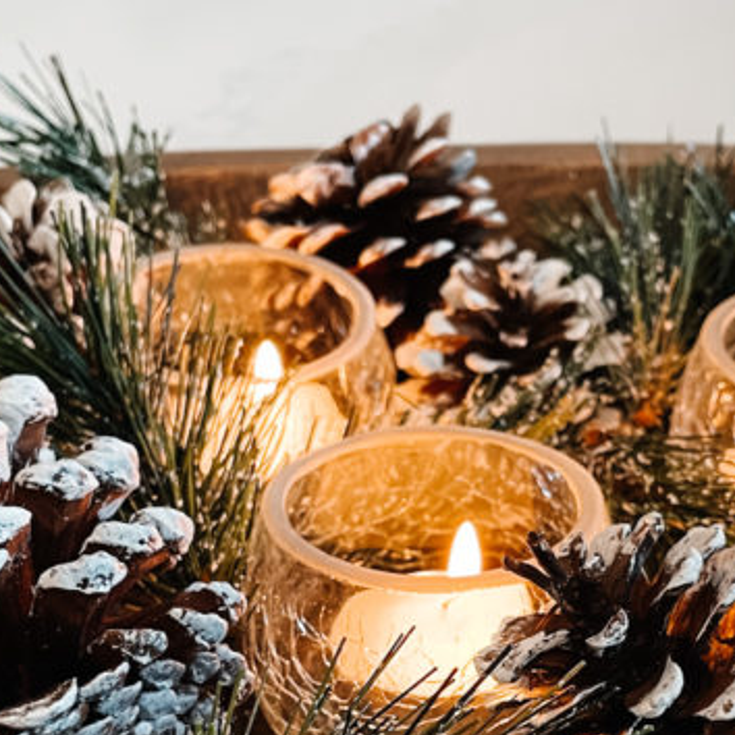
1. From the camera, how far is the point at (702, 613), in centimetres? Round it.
I'd say 56 cm.
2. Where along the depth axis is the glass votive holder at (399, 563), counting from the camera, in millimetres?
About 649 mm.
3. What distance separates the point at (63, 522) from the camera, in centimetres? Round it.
The depth is 59 cm.
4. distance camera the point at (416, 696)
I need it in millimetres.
It's about 596 mm away.
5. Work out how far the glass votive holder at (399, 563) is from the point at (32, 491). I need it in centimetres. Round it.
Roughly 9 cm in a straight line.
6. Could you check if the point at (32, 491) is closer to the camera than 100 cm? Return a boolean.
true
